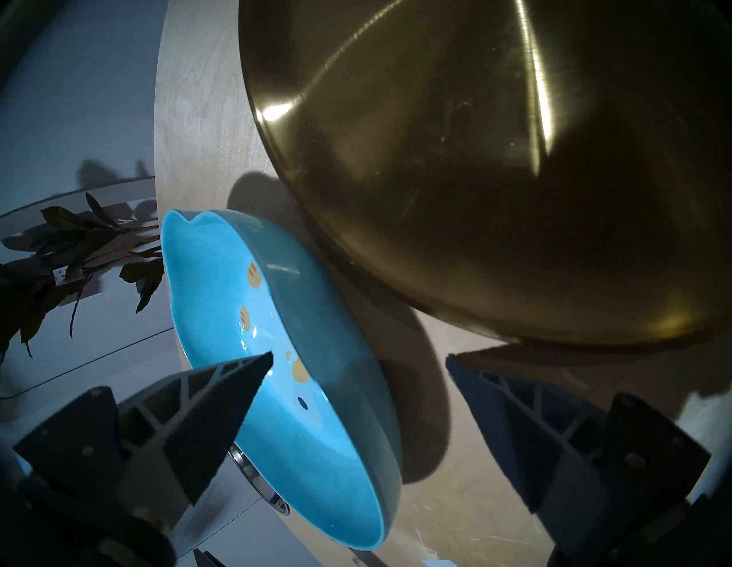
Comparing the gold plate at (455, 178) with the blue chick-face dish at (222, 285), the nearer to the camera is the gold plate.
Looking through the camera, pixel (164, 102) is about 8.8 inches away.
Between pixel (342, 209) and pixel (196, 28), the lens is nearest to pixel (342, 209).
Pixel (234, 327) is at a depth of 9.8 inches.
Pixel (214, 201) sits 8.3 inches from the camera.
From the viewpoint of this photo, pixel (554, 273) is 2.8 inches away.
